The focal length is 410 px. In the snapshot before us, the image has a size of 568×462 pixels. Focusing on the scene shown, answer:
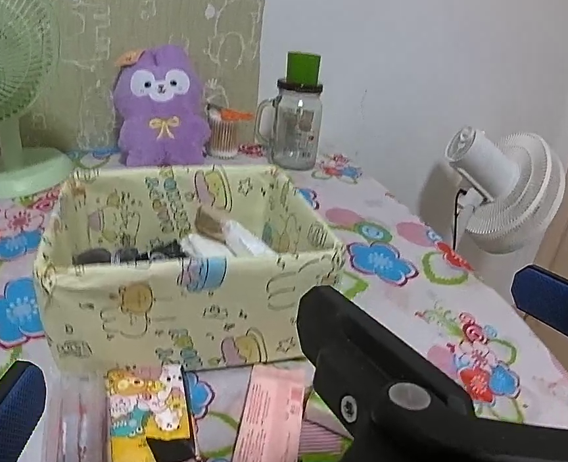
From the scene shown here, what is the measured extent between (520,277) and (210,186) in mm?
276

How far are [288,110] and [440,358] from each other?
428 mm

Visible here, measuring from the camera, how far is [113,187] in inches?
12.99

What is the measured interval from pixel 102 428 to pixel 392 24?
2.696 feet

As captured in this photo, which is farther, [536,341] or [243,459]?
[536,341]

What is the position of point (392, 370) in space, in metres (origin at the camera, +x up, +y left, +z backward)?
(-0.025, -0.021, -0.071)

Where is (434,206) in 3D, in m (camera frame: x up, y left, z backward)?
(0.064, -0.395, -1.003)

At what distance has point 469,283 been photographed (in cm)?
42.7

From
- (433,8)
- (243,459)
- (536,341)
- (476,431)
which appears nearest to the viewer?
(476,431)

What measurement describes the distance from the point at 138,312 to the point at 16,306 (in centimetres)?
16.2

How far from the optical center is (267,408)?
24.7 cm

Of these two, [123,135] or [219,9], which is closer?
[123,135]

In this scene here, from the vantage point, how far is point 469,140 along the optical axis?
29.54 inches

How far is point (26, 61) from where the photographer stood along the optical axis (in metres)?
0.375

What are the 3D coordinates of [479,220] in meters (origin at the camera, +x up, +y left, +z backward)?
(0.027, -0.430, -0.812)

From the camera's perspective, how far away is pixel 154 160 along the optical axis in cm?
56.0

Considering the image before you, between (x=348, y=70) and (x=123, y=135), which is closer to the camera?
(x=123, y=135)

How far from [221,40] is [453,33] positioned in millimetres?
527

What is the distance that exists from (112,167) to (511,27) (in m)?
0.988

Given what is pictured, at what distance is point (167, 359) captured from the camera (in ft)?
0.834

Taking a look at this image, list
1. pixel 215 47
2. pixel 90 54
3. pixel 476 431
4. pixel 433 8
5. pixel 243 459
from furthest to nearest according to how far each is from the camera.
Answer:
pixel 433 8 → pixel 215 47 → pixel 90 54 → pixel 243 459 → pixel 476 431

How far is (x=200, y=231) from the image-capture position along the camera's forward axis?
354mm

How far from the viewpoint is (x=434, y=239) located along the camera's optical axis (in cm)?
51.0
